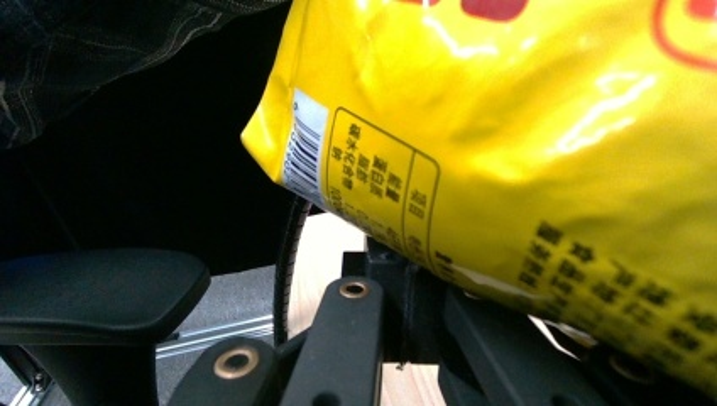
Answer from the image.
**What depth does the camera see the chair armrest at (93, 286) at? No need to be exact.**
28cm

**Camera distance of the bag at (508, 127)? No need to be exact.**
5cm

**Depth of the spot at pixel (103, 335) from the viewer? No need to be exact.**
25cm

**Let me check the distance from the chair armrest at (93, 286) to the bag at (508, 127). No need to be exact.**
33cm

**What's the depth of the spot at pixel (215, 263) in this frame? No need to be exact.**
114cm

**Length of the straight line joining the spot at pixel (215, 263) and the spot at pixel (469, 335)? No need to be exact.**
118cm

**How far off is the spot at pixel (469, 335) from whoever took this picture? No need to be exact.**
7cm

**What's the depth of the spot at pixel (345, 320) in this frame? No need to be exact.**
7cm

